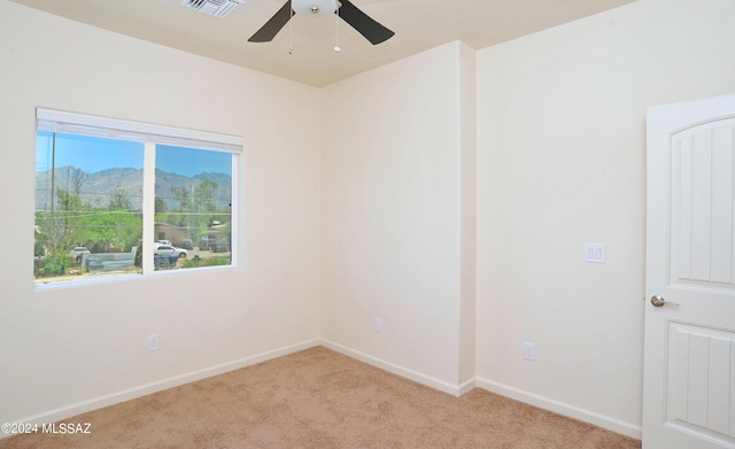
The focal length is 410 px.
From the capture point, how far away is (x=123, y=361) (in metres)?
3.01

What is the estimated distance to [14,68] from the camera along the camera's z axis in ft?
8.48

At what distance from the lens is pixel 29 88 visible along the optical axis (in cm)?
264

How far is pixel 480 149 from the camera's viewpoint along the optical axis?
3281 mm

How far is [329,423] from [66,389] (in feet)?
5.85

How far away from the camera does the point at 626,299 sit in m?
2.57

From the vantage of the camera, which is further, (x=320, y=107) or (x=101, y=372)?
(x=320, y=107)

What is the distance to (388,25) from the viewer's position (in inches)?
112

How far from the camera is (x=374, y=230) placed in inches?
148

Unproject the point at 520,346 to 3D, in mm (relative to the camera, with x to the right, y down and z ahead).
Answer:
(1138, 904, 3047)

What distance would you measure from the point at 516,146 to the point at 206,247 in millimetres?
2721

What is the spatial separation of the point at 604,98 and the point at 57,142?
3701mm

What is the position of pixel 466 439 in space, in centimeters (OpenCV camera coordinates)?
(60, 131, 250)

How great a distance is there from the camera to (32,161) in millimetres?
2672

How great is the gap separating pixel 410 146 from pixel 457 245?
0.93 meters

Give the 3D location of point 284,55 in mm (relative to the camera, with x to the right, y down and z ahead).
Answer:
(-686, -1391, 3381)

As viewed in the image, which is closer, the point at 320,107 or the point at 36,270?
the point at 36,270

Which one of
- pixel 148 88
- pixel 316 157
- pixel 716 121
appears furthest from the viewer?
pixel 316 157

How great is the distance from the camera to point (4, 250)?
2.55 metres

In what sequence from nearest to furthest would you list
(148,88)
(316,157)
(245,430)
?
(245,430)
(148,88)
(316,157)

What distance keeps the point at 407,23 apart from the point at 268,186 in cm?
191

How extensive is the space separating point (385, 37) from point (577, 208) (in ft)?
5.72

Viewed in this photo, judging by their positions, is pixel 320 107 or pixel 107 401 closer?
pixel 107 401
